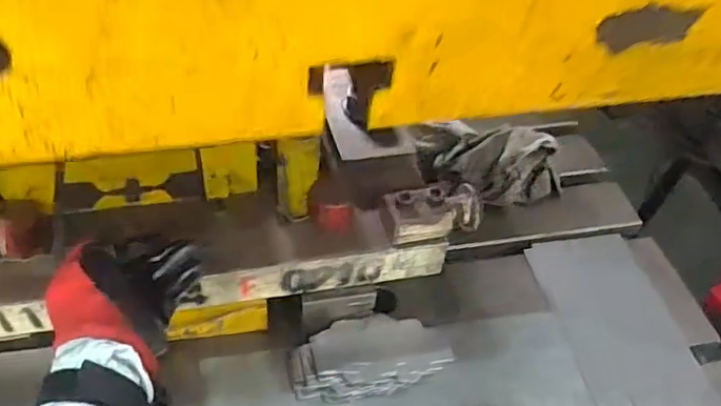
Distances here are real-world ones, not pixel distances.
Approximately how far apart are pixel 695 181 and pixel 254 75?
2.663 metres

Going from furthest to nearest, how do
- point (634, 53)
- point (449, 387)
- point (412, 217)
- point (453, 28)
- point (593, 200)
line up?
point (593, 200) → point (449, 387) → point (412, 217) → point (634, 53) → point (453, 28)

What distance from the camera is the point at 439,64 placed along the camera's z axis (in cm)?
30.7

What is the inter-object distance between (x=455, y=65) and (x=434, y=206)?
0.306m

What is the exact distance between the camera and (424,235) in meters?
0.607

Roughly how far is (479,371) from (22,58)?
0.552 meters

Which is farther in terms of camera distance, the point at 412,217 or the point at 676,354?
the point at 676,354

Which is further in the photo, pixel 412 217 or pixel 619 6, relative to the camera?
pixel 412 217

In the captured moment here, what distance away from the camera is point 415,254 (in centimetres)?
62.8

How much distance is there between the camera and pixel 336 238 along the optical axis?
0.611m

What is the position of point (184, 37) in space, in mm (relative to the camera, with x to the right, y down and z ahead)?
(-72, -67, 266)

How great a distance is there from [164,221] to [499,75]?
42.3 cm

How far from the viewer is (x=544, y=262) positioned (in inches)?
31.04

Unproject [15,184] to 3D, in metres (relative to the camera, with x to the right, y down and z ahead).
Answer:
(-0.315, -0.016, 0.571)

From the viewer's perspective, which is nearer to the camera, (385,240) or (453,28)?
(453,28)

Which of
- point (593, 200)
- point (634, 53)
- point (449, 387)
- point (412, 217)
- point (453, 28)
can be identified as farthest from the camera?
point (593, 200)

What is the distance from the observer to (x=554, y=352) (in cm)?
71.4

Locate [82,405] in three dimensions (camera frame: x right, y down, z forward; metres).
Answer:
(-0.157, 0.114, 0.342)

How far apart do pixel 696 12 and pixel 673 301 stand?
519 millimetres

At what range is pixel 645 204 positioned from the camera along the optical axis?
1.874 metres

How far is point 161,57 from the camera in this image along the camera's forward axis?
27.0cm

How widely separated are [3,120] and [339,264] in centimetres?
37.4

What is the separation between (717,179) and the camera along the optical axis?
8.227ft
